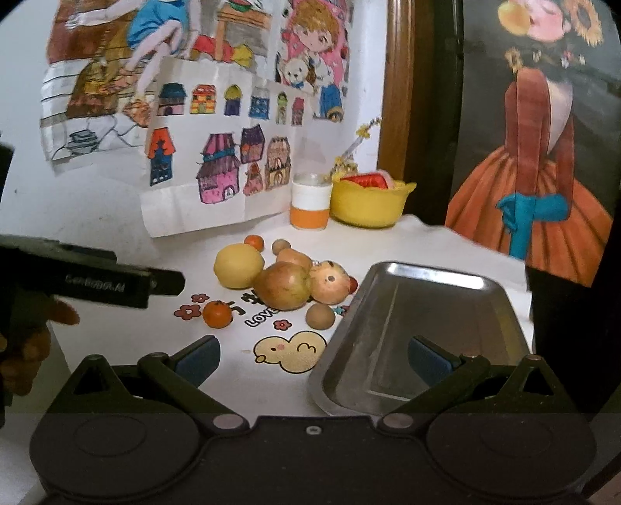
[request] is the white-and-orange cup too wide for a gripper opening of 4 cm? Answer yes or no.
[reply] Yes.
[request] On the screen, which way vertically is the yellow bowl seen at (x=367, y=207) from the steel tray seen at (x=363, y=372)? Up or down?
[reply] Up.
[request] If the white-and-orange cup is the reference, is the steel tray seen at (x=363, y=372) farther from the camera or closer?
[reply] Closer.
